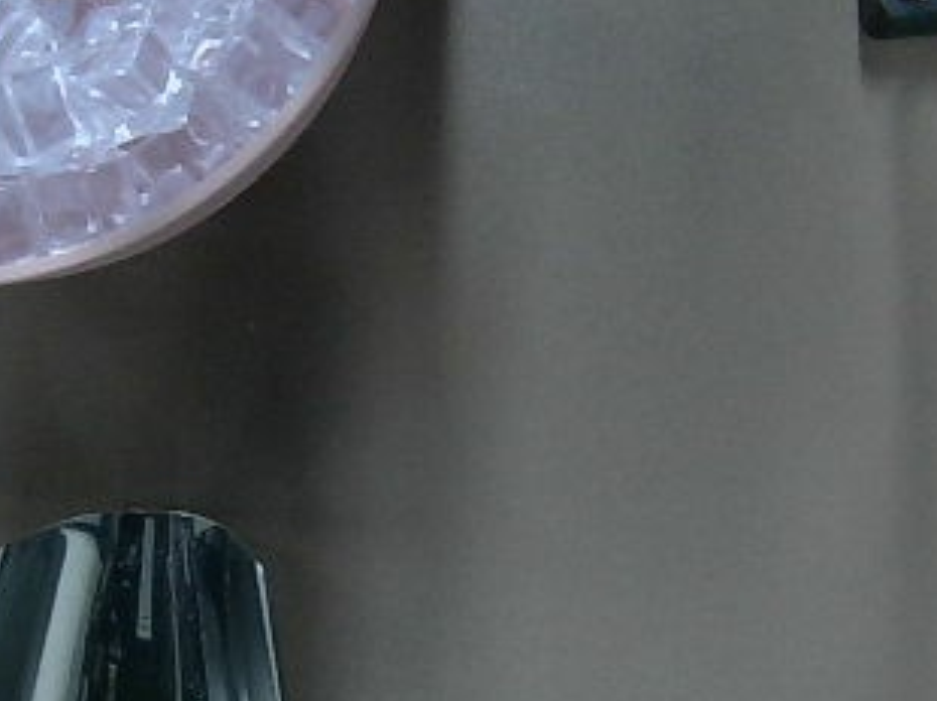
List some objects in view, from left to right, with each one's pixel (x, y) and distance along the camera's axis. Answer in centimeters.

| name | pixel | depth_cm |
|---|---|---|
| clear ice cube | [80, 206] | 30.1 |
| clear ice cube | [128, 86] | 31.0 |

